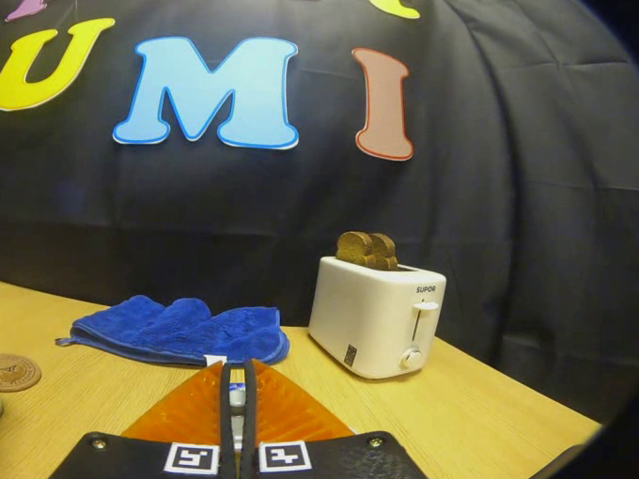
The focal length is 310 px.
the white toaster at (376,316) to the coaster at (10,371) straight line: 453 millimetres
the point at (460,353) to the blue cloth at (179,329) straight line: 468 millimetres
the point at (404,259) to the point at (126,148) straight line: 618 millimetres
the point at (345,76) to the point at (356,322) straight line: 556 millimetres
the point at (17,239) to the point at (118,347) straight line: 402 millimetres
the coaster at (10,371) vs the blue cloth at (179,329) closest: The coaster
